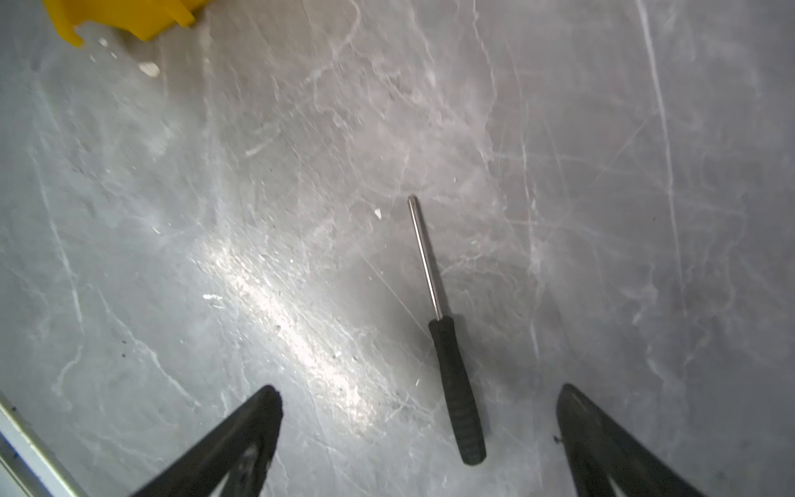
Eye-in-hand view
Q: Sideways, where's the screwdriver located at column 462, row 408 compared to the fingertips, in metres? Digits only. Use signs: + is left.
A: -0.03
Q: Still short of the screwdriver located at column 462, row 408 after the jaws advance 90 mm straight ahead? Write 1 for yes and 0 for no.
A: 0
